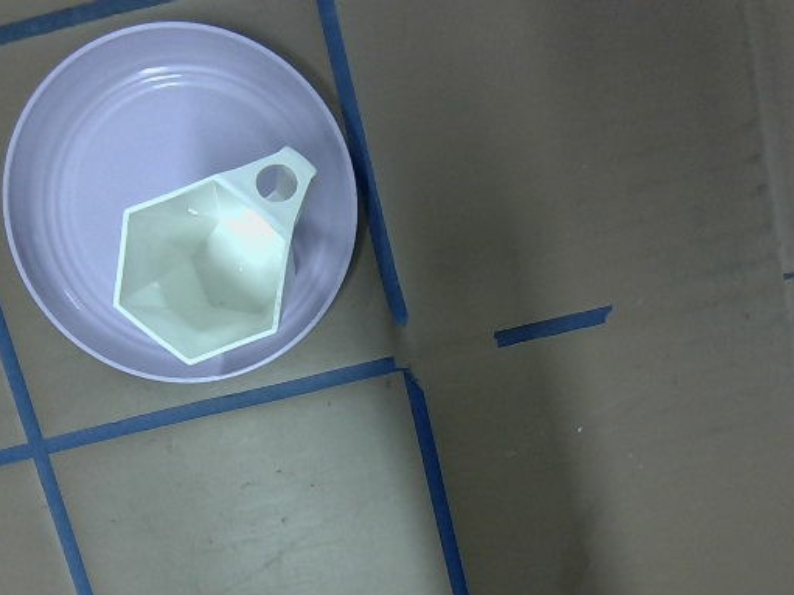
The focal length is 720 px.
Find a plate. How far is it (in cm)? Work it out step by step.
Location: (157, 107)
Opposite edges: (3, 201), (356, 201)
Size in the image = 356 − 3 = 353 px
True size ≈ 20.0 cm
Distance from the camera = focal length × true size ÷ size in the image = 720 × 20.0 ÷ 353 = 40.8 cm
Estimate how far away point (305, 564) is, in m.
0.471
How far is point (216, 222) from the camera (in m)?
0.428
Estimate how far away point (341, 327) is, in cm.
44.5
